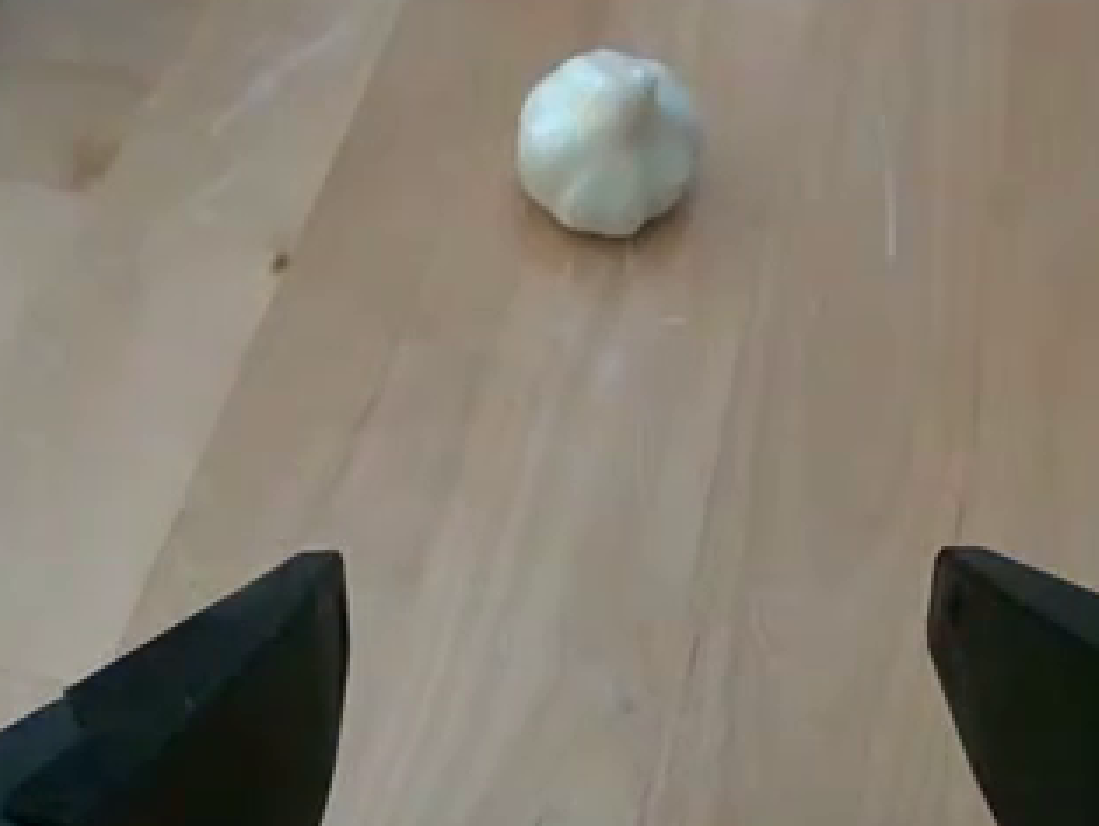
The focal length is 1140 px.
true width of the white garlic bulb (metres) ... 0.036
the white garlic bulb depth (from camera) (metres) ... 0.220
